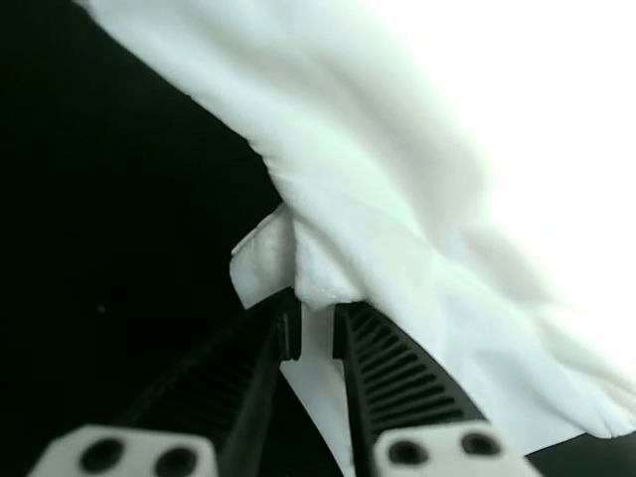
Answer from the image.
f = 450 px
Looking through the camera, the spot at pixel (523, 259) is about 13 cm away.
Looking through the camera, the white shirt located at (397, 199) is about 13 cm away.
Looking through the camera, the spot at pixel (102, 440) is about 7 cm away.
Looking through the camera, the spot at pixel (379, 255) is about 13 cm away.
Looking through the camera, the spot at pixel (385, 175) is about 13 cm away.
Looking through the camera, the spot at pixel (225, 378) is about 10 cm away.
